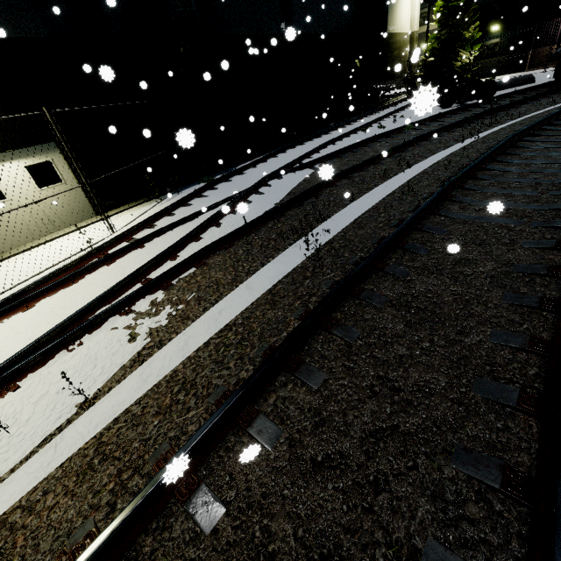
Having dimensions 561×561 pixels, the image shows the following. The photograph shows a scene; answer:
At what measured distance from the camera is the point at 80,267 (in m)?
5.93

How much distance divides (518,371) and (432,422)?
93 cm

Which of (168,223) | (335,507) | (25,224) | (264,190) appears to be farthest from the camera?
(25,224)

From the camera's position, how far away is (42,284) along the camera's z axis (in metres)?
5.42

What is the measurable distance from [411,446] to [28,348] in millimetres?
4509

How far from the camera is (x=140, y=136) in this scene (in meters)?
10.7

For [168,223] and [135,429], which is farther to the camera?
[168,223]

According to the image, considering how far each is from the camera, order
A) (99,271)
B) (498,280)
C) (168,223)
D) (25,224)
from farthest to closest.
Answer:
(25,224), (168,223), (99,271), (498,280)

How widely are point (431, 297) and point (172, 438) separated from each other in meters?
3.13

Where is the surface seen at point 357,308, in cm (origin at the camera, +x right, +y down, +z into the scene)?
(94, 34, 343)

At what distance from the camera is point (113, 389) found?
10.7ft

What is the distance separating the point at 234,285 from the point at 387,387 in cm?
282

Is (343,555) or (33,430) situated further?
(33,430)

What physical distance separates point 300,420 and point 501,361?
1868mm

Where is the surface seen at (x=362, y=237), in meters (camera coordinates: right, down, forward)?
(1.44, -0.75, 4.95)

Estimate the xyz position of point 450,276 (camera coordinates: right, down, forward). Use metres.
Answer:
(2.18, -0.05, 3.61)

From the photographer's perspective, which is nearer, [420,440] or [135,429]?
[420,440]

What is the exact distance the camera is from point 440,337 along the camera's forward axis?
9.34 feet

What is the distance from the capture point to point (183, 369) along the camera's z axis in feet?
10.7

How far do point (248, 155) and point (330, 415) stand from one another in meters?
14.9

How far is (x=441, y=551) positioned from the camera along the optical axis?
1596mm

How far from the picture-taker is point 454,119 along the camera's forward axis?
41.0 ft

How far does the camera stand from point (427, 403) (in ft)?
7.62
